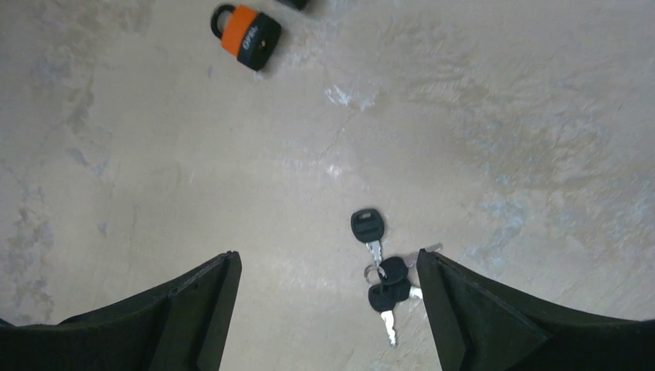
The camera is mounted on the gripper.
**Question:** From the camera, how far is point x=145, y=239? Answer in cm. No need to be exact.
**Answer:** 37 centimeters

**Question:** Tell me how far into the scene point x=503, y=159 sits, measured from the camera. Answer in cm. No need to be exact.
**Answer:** 24 centimeters

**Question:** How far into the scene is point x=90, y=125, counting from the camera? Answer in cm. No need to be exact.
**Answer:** 39 centimeters

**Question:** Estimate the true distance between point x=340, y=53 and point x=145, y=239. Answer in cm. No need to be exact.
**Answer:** 29 centimeters

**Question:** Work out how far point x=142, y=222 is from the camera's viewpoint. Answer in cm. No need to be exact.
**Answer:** 37 centimeters

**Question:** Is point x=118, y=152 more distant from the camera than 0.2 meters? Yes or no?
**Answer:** yes

